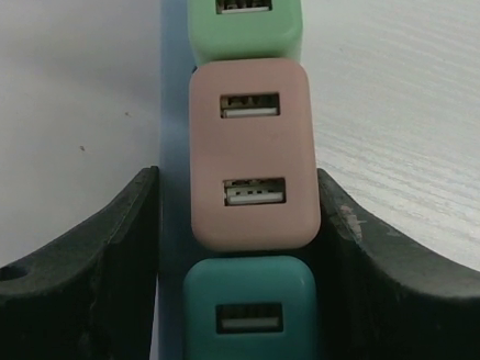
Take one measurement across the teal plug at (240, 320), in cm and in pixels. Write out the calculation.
Real span ~ 2.4 cm
Opposite edges: (185, 322), (315, 318)
Apparent span = sqrt((315 - 185)**2 + (322 - 318)**2) = 130 px
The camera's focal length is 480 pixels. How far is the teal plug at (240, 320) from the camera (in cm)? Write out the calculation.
Distance from the camera = focal length * real span / apparent span = 480 * 2.4 / 130 = 8.9 cm
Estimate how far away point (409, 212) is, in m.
0.163
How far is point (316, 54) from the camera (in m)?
0.180
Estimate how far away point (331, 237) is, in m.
0.102
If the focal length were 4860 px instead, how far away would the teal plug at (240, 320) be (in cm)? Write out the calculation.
Distance from the camera = focal length * real span / apparent span = 4860 * 2.4 / 130 = 89.7 cm
